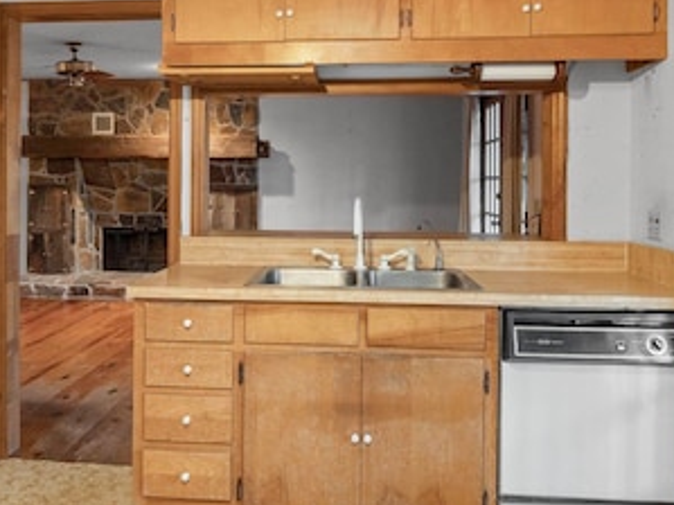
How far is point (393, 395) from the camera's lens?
7.70ft

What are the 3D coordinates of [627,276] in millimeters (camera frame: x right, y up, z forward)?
(1119, -80, 2787)

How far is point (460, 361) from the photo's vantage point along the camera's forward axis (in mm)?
2335

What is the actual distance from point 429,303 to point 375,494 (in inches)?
25.8

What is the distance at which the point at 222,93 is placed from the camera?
299cm

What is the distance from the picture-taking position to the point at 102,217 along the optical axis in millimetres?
7586

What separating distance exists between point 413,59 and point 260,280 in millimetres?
1029

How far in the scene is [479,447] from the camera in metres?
2.36

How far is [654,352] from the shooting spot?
2.30 m

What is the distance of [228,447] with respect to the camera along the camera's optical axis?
2.39 metres

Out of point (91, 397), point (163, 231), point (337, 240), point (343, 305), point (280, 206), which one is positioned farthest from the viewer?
point (163, 231)

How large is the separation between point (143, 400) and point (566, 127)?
1945mm

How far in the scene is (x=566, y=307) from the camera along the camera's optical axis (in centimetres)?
232

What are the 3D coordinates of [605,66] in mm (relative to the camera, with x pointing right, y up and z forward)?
(1075, 758, 2811)

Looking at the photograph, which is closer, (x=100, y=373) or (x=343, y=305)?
(x=343, y=305)

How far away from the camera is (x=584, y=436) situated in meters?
2.34

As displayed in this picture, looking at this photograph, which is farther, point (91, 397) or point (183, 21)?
point (91, 397)

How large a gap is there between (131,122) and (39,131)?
109 cm

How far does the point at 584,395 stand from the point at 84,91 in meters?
6.53

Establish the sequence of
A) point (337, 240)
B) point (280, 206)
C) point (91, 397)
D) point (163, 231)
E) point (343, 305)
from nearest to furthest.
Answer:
point (343, 305) → point (337, 240) → point (91, 397) → point (280, 206) → point (163, 231)

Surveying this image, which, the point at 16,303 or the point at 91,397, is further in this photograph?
the point at 91,397

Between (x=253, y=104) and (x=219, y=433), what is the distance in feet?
14.8

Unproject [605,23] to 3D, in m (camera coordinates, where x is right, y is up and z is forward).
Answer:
(0.96, 0.83, 2.48)
